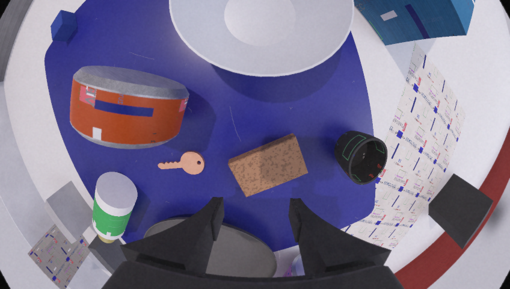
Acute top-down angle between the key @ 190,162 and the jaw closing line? 15 degrees.
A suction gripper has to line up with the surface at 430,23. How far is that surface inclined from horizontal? 90 degrees.
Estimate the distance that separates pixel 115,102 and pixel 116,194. 12.7 cm.
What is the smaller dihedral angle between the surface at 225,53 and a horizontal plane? 60 degrees.
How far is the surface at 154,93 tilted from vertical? 23 degrees.
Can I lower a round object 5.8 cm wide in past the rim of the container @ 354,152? Nope.
